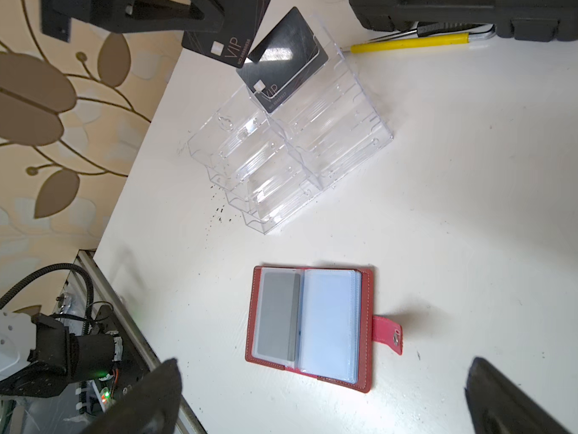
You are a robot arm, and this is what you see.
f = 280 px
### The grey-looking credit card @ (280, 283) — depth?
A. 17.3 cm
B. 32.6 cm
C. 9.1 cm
B.

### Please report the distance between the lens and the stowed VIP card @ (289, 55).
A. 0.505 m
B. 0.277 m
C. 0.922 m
B.

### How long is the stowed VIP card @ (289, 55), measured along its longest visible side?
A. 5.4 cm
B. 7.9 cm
B.

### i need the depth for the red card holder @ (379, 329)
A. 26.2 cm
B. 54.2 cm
A.

